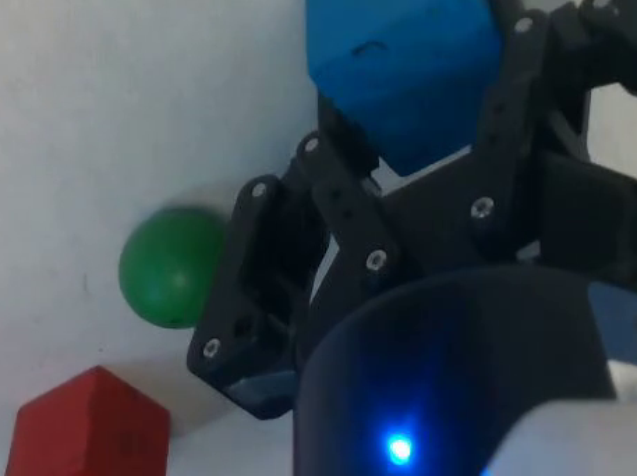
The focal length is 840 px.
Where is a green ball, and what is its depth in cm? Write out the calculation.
Position in the image: (170, 256)
Edge pixels: (149, 321), (186, 208)
Size in pixels = √((186 − 149)² + (321 − 208)²) = 119 px
Actual size ≈ 4.2 cm
Distance = focal length × actual size / size in pixels = 840 × 4.2 / 119 = 29.6 cm
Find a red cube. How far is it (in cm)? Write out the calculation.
Position in the image: (92, 426)
Edge pixels: (17, 421), (170, 421)
Size in pixels = 170 − 17 = 153 px
Actual size ≈ 6.7 cm
Distance = focal length × actual size / size in pixels = 840 × 6.7 / 153 = 36.8 cm
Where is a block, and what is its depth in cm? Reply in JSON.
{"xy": [402, 43], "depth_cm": 22.2}
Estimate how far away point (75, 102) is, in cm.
28.6
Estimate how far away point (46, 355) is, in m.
0.37
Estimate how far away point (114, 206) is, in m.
0.32
